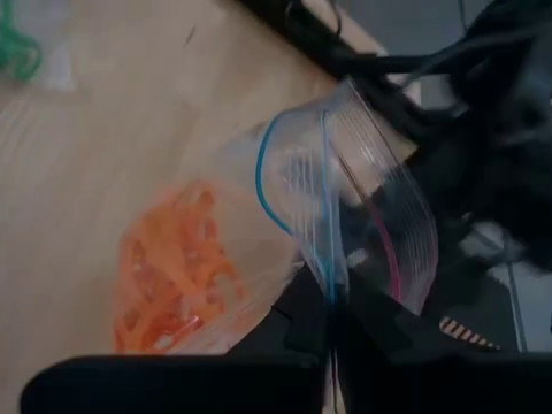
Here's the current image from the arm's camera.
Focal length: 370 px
- sensor-to-point at (43,190) distance: 10.8 in
- depth to the point at (365,330): 2.6 in
- closer one (the point at (457,60), the point at (140,135)): the point at (457,60)
- the point at (117,37) distance from lens: 14.2 in
- closer to camera (the point at (372,76) vs the point at (513,321)): the point at (372,76)
- straight-line distance the point at (140,135) to the point at (372,76): 15.6 in
- Euclidean distance the point at (513,321) to the point at (457,60): 95.9 in
